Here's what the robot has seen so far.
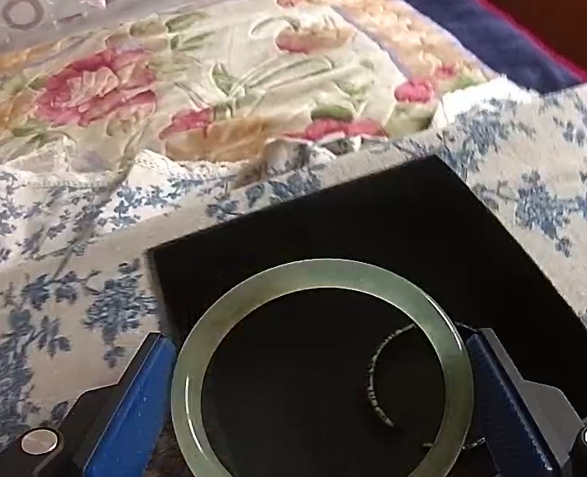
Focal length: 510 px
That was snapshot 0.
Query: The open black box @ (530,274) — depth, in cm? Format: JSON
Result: {"result_cm": 16.7}
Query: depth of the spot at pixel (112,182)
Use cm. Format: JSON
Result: {"result_cm": 71.7}
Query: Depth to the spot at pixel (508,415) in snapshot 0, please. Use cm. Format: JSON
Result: {"result_cm": 8.7}
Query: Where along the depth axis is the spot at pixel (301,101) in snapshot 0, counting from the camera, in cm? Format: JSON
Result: {"result_cm": 83.1}
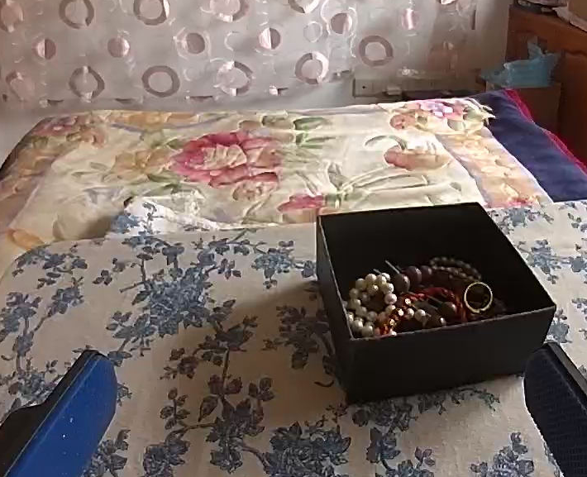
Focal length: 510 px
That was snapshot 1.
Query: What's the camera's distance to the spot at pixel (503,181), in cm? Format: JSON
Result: {"result_cm": 110.4}
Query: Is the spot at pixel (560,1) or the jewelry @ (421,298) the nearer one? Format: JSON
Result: {"result": "jewelry @ (421,298)"}
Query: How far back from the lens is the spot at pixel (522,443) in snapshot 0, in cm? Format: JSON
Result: {"result_cm": 7.9}
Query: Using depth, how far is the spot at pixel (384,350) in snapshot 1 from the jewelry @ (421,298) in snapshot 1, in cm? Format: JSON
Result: {"result_cm": 7.1}
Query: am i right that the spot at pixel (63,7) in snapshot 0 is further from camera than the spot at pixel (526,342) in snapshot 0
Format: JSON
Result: {"result": true}
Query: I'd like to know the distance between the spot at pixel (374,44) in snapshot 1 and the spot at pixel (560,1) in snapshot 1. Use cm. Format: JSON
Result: {"result_cm": 84.8}
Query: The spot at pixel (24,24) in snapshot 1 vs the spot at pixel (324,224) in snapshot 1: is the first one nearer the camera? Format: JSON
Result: {"result": false}
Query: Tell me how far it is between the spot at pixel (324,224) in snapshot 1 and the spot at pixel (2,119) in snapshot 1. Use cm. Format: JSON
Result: {"result_cm": 220.3}
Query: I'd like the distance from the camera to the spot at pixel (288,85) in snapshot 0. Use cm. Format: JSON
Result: {"result_cm": 87.5}
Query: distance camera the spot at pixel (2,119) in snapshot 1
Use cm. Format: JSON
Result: {"result_cm": 201.4}
